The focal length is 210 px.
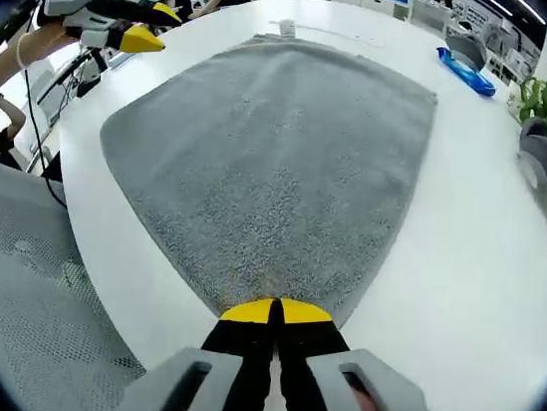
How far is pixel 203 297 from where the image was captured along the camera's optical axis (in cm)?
12.5

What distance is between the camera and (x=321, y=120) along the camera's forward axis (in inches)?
7.39

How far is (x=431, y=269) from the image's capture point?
0.119 metres

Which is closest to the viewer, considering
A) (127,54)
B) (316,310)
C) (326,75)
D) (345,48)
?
(316,310)

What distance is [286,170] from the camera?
16.4 cm

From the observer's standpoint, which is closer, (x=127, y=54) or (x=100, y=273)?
(x=100, y=273)

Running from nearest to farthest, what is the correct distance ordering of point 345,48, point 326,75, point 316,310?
1. point 316,310
2. point 326,75
3. point 345,48

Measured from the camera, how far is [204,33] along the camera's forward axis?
0.397 meters

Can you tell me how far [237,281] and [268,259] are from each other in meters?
0.025

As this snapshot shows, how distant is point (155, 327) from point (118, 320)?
4.2 cm

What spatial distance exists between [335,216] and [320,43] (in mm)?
342

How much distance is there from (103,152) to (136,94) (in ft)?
0.440

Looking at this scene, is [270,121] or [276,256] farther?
[270,121]

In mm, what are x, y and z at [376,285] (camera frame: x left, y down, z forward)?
(-68, 52, 120)

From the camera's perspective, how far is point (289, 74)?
23.4 cm

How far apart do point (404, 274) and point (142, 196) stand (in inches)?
8.73

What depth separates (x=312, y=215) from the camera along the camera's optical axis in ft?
0.475

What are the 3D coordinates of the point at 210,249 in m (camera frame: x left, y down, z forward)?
(0.043, 0.031, 0.140)

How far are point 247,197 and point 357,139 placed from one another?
0.111 m

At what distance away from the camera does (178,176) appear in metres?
0.171

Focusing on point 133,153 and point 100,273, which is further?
point 133,153

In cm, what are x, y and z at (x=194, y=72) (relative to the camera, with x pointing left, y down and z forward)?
(12.3, -21.0, 26.7)

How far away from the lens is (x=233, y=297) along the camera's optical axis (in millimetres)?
124
